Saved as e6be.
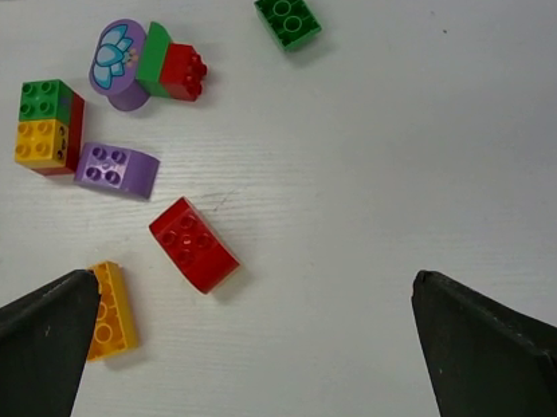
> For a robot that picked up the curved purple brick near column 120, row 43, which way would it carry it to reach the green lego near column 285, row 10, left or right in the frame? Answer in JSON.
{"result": "right"}
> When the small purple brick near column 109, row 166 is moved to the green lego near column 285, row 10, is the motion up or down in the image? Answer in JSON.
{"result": "up"}
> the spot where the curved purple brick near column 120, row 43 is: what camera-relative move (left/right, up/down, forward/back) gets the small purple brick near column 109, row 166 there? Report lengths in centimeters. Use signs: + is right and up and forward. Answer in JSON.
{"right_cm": 1, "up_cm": 9, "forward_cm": 1}
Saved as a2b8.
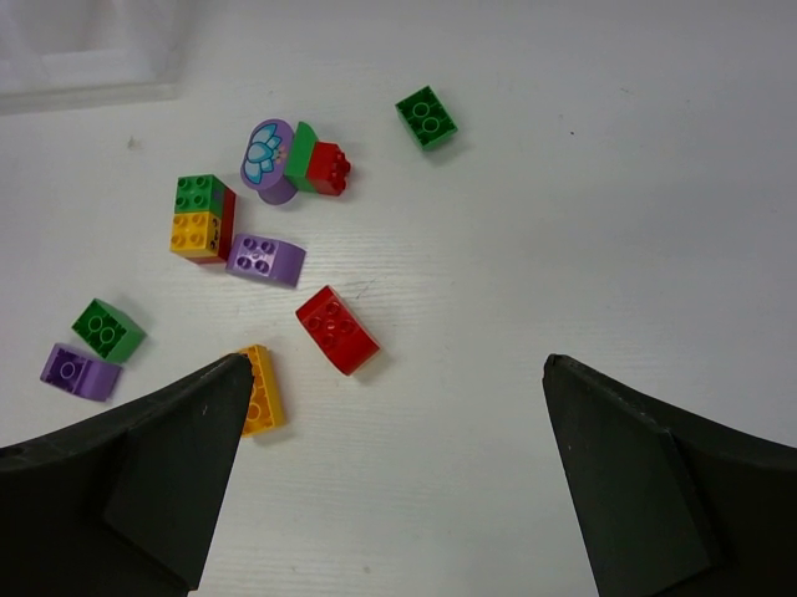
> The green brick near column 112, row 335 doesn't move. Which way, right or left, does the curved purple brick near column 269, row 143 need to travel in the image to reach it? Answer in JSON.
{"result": "left"}
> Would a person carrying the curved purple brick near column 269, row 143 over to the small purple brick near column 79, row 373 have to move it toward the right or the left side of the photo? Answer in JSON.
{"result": "left"}
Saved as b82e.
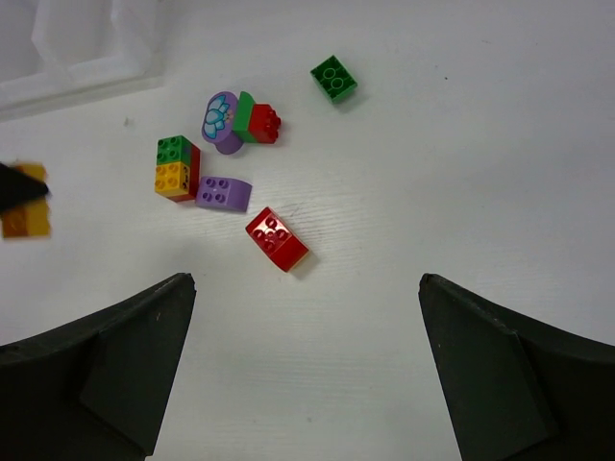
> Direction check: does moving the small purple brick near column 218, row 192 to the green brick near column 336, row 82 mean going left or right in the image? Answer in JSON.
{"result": "right"}
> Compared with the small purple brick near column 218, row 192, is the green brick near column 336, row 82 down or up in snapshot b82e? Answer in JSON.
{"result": "up"}
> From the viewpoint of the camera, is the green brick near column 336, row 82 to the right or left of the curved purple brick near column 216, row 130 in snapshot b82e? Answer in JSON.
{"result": "right"}
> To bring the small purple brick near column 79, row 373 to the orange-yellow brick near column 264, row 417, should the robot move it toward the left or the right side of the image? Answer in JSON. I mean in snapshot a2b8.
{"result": "right"}
